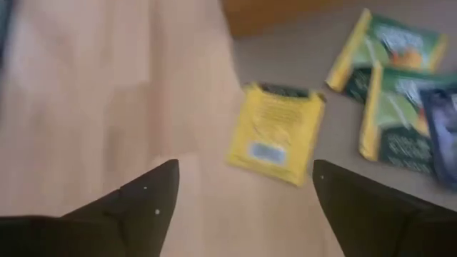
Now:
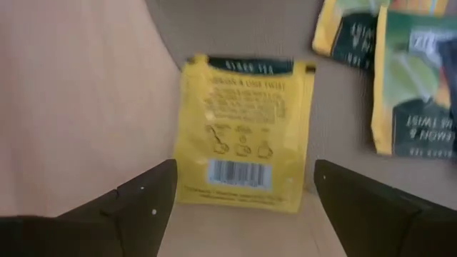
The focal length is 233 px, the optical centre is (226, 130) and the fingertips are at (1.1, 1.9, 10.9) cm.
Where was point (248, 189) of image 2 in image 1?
[271, 164]
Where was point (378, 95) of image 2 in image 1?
[369, 119]
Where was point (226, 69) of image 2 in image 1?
[268, 91]
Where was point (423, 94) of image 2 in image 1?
[405, 122]
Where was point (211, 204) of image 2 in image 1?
[247, 168]
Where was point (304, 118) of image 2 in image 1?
[312, 126]
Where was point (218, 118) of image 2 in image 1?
[260, 120]
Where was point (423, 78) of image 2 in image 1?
[406, 112]
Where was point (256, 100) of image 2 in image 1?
[284, 111]
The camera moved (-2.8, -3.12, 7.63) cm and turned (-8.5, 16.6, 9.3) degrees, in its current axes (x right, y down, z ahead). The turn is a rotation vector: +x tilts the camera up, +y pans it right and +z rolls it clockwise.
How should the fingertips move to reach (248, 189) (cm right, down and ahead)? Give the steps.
Same point in image 1: (271, 164)
Lens distortion: small
Corrected for the turn = (271, 164) rotated by (8.5, -16.6, -9.3) degrees = (205, 127)
Shift in y = 127 - 189 = -62 px
Pixels from centre = 127 - 130 = -3 px
Depth = (focal length * move down - pixels from centre * move ahead) / shift = (233 * (-3.12) - (-3) * 7.63) / (-62) = (-726.96 - (-22.89)) / (-62) = -704.07 / (-62) = 11.4 cm
Right of the camera = (x - centre x) * depth / focal length = (248 - 226) * 11.4 / 233 = 1.1 cm
Down from the camera = (y - centre y) * depth / focal length = (189 - 130) * 11.4 / 233 = 2.9 cm
Offset = (right, down, depth) - fingertips = (1.1, 2.9, 11.4) - (1.1, 1.9, 10.9) = (0.0, 1.0, 0.5) cm
Between the fingers? maybe
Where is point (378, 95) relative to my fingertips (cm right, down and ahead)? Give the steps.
Same point in image 1: (369, 119)
Lens distortion: small
Corrected for the turn = (369, 119) rotated by (8.5, -16.6, -9.3) degrees = (285, 71)
Shift in x = 285 - 378 = -93 px
Pixels from centre = 285 - 226 = 59 px
Depth = (focal length * move right - pixels from centre * move ahead) / shift = (233 * (-2.8) - 59 * 7.63) / (-93) = (-652.4 - 450.17) / (-93) = -1102.57 / (-93) = 11.9 cm
Right of the camera = (x - centre x) * depth / focal length = (378 - 226) * 11.9 / 233 = 7.8 cm
Down from the camera = (y - centre y) * depth / focal length = (95 - 130) * 11.9 / 233 = -1.8 cm
Offset = (right, down, depth) - fingertips = (7.8, -1.8, 11.9) - (1.1, 1.9, 10.9) = (6.7, -3.7, 1.0) cm
Between the fingers? no
